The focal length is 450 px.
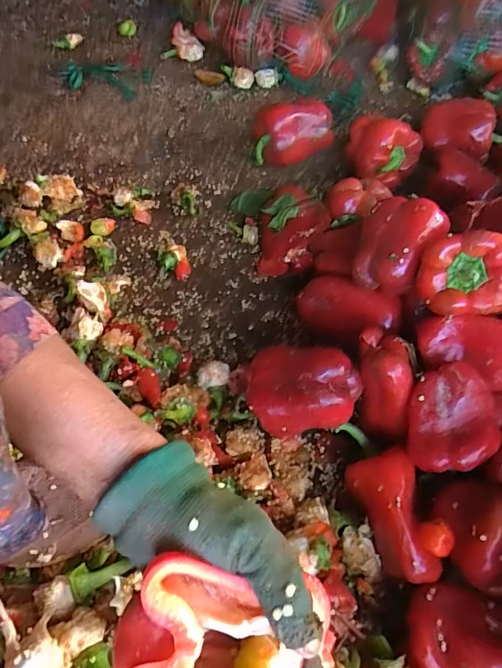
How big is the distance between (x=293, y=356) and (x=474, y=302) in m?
0.164

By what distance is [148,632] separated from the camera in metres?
0.215

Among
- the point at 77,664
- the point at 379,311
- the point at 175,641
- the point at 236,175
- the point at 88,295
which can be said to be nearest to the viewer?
the point at 175,641

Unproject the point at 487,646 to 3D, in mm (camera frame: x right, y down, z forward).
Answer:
(181, 240, 345)

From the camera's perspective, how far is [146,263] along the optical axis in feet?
1.937

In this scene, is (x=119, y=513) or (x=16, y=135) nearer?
(x=119, y=513)

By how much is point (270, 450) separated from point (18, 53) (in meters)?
0.663

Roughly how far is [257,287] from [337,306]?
123 mm

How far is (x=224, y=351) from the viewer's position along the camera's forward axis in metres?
0.541

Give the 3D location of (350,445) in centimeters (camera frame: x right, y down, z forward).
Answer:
(10.6, 11.9, 48.0)

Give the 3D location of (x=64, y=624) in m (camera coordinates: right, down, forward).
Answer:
(-0.143, 0.222, 0.343)

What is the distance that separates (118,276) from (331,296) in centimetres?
26.9

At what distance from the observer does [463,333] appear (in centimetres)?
40.0

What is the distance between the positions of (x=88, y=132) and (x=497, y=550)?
2.225 feet

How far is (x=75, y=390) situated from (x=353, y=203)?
0.369 meters

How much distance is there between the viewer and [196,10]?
0.589 metres

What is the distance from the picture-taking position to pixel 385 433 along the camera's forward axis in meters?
0.434

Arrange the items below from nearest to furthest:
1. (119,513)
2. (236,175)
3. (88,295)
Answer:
(119,513), (88,295), (236,175)

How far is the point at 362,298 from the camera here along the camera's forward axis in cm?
47.3

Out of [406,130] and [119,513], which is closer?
[119,513]

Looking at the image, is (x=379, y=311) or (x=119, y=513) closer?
(x=119, y=513)

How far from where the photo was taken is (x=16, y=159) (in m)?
0.641

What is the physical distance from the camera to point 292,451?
479 millimetres
